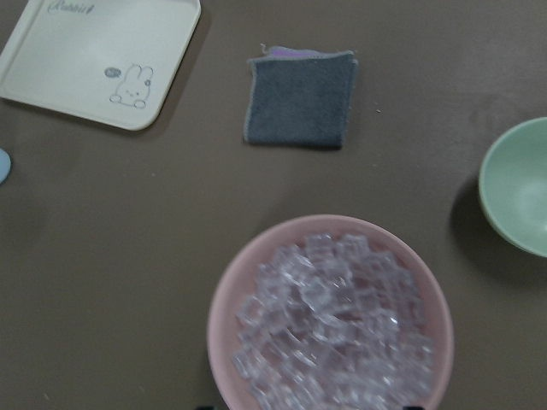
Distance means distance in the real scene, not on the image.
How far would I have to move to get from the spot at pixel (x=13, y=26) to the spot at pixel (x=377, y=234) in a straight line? 67.3 cm.
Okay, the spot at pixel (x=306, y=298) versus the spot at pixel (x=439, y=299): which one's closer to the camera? The spot at pixel (x=439, y=299).
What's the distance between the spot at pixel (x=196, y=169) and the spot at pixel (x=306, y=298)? 22.4 cm.
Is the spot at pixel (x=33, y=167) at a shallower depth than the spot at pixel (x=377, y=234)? No.
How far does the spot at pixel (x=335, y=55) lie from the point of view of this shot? 48.4 cm.
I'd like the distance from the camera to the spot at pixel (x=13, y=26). 64.1 cm.
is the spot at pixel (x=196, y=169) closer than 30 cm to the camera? No.
